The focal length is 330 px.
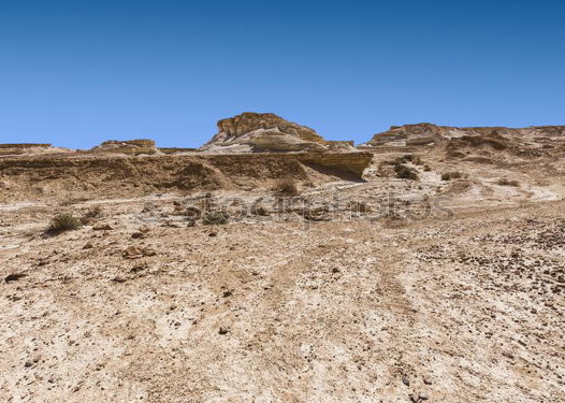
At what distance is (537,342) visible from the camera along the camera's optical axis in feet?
14.5

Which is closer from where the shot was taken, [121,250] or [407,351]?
[407,351]

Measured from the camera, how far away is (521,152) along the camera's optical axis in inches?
1391

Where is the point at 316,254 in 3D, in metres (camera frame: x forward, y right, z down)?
(8.91, 0.93, 1.44)

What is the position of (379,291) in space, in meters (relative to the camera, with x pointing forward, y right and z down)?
(6.38, 1.91, 1.77)

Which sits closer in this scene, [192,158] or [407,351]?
[407,351]

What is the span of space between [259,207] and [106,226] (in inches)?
230

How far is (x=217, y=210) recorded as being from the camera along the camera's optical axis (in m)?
14.3

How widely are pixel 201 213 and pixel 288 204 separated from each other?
13.0 ft

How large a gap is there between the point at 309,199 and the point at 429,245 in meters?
8.01

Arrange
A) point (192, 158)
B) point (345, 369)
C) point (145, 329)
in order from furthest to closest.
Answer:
point (192, 158)
point (145, 329)
point (345, 369)

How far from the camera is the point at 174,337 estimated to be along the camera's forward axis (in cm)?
506

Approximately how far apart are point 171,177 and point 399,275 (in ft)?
54.3

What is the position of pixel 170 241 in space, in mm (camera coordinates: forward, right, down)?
(10284, -3443, 1235)

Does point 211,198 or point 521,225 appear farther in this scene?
point 211,198

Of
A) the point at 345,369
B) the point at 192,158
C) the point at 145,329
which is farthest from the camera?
the point at 192,158

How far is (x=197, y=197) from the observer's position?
1759 centimetres

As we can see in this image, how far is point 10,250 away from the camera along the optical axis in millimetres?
9751

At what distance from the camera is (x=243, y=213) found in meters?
14.0

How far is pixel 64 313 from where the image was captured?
5904 mm

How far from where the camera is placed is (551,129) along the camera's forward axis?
202 feet

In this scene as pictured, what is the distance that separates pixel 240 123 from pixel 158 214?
32.2m

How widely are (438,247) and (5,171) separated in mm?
24035
